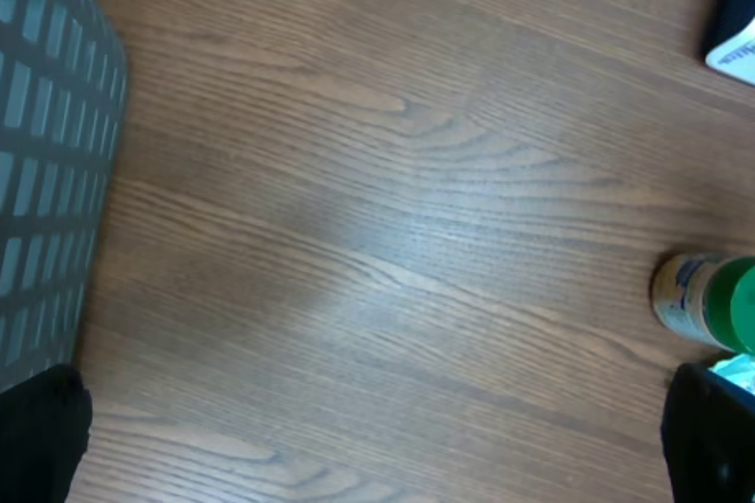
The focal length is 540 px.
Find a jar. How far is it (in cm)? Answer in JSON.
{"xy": [740, 302], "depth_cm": 34.3}
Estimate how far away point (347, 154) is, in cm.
41.0
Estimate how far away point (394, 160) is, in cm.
41.3
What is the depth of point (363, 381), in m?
0.406
